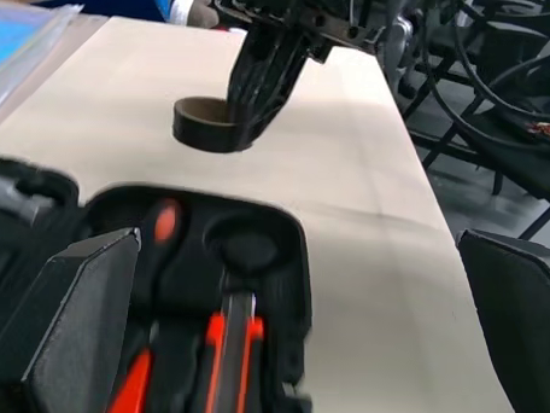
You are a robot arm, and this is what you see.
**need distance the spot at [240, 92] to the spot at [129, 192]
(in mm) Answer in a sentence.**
Measured point to point, the spot at [240, 92] and the spot at [129, 192] are 101 mm apart.

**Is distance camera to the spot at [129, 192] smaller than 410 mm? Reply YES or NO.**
YES.

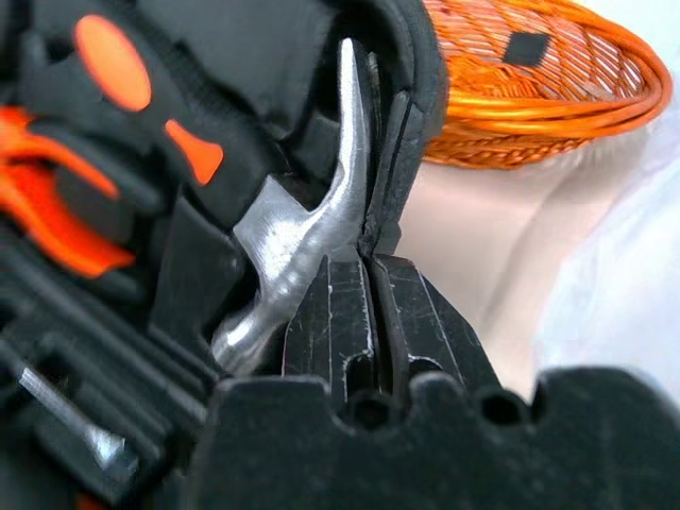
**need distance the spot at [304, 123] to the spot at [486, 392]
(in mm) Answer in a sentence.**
Measured point to point, the spot at [304, 123] and the spot at [486, 392] are 89 mm apart.

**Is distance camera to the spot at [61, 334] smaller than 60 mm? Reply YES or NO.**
NO.

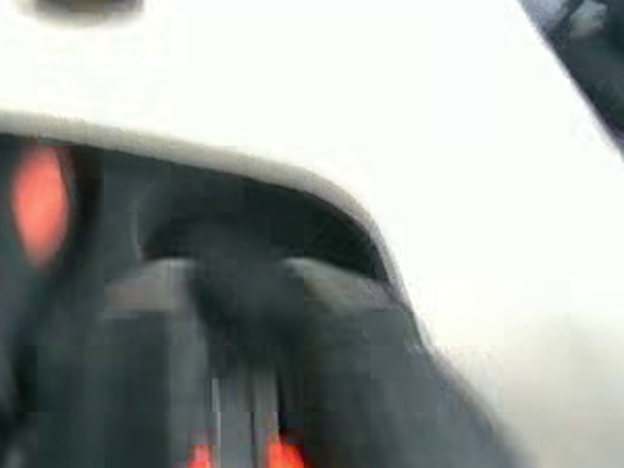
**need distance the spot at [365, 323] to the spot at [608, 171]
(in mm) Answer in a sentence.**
Measured point to point, the spot at [365, 323] and the spot at [608, 171] are 321 mm apart.

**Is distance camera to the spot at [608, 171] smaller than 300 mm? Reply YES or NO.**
NO.

